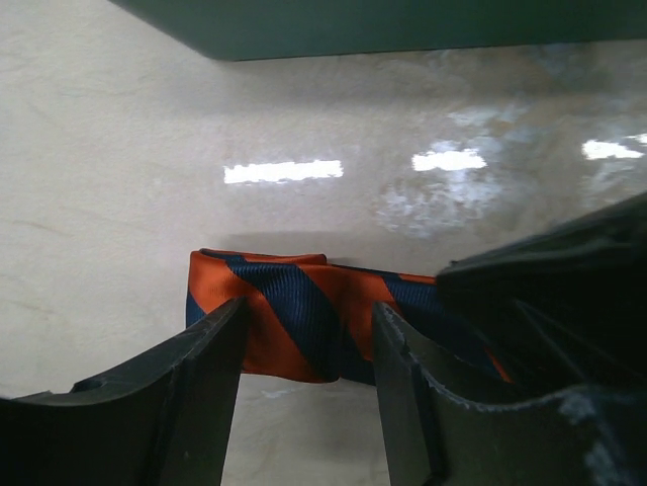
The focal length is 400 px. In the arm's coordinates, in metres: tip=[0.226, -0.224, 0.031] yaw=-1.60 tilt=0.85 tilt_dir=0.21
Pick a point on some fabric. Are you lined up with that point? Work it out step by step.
Fabric: pixel (310, 304)
Where the gripper would land, going straight down: (308, 311)
Gap right in the picture ≈ 0.003 m
Gap up in the picture ≈ 0.004 m
Picture right, in the arm's axes = (cos(yaw), sin(yaw)) = (cos(-1.60), sin(-1.60)) = (-0.029, -1.000)
Picture up, in the arm's axes = (-sin(yaw), cos(yaw)) = (1.000, -0.029)
Move = gap right · picture right + gap up · picture up = 0.003 · (-0.029, -1.000) + 0.004 · (1.000, -0.029) = (0.004, -0.003) m
New position = tip + move = (0.226, -0.224) + (0.004, -0.003) = (0.230, -0.227) m
Distance to move = √(0.004² + (-0.003)²) = 0.005 m
Lined up (within 0.02 m)? 0.005 < 0.02, so yes
